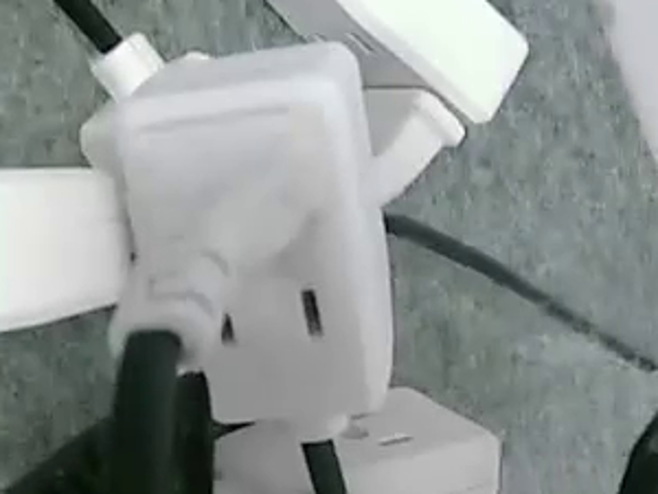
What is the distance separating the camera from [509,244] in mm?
240

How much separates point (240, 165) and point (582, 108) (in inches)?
6.15

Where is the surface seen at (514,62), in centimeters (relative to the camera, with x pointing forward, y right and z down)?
(19.8, 3.7, -3.7)

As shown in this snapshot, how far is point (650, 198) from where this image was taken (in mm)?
276

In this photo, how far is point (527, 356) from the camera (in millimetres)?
243

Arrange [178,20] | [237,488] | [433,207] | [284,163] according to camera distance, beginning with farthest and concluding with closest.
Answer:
1. [433,207]
2. [178,20]
3. [237,488]
4. [284,163]

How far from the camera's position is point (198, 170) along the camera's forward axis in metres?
0.127

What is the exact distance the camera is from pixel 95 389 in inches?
6.75

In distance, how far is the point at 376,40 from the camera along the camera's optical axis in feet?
0.603

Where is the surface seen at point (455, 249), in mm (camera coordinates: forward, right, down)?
(224, 29, 0)

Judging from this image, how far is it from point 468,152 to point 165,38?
8.2 cm

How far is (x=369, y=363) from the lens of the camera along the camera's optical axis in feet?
0.446

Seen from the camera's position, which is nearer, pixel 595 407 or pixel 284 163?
pixel 284 163

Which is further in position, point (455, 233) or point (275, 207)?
point (455, 233)

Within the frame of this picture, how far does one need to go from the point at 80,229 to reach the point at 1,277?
0.012 m

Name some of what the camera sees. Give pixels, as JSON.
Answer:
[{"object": "cord", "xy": [143, 389]}, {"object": "tangled plugs", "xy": [248, 225]}]

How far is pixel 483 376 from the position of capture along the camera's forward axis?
233 millimetres
